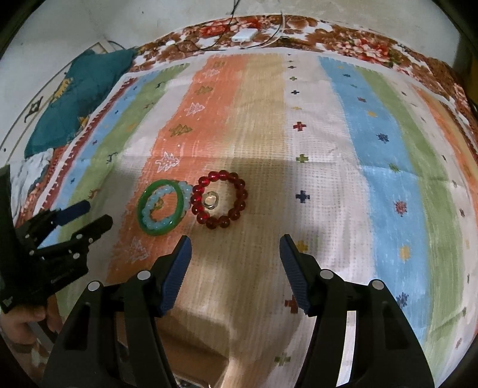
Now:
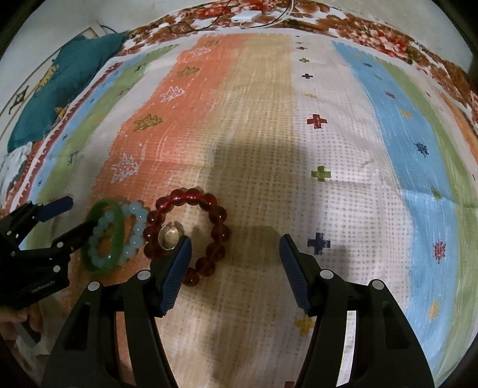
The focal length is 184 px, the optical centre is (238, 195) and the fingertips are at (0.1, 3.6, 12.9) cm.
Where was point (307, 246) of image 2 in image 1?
[296, 198]
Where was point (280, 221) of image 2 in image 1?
[277, 184]
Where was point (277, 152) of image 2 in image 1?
[274, 147]
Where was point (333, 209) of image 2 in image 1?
[310, 176]
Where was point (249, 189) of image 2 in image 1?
[257, 169]
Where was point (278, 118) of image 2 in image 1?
[273, 126]
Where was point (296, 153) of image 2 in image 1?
[286, 147]
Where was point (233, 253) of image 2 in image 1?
[250, 205]
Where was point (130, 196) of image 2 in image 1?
[175, 179]
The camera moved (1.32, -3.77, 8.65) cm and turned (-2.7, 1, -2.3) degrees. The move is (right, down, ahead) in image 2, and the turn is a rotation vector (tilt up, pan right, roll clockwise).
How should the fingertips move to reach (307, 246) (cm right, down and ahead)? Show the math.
In image 1: (296, 198)
Lens distortion: too large to triangulate
Depth by eye ≈ 11.4 cm
Right of the camera ≈ 4.7 cm
Down from the camera ≈ 3.4 cm
From the fingertips = (right, down, depth) - fingertips = (4.7, 3.4, 11.4) - (0.1, 3.6, 12.9) = (4.6, -0.2, -1.5) cm
Between the fingers? maybe
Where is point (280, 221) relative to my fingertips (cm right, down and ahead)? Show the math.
In image 1: (277, 184)
Lens distortion: small
Corrected for the turn = (277, 184) rotated by (2.7, -1, 2.3) degrees = (274, 177)
Shift in y = 177 - 221 = -44 px
Pixels from centre = 177 - 195 = -18 px
Depth = (focal length × move down - pixels from centre × move ahead) / shift = (184 × (-3.77) - (-18) × 8.65) / (-44) = (-693.68 - (-155.7)) / (-44) = -537.98 / (-44) = 12.2 cm
Right of the camera = (x - centre x) × depth / focal length = (280 - 238) × 12.2 / 184 = 2.8 cm
Down from the camera = (y - centre y) × depth / focal length = (221 - 195) × 12.2 / 184 = 1.7 cm
From the fingertips = (right, down, depth) - fingertips = (2.8, 1.7, 12.2) - (0.1, 3.6, 12.9) = (2.7, -1.9, -0.7) cm
Between the fingers? no
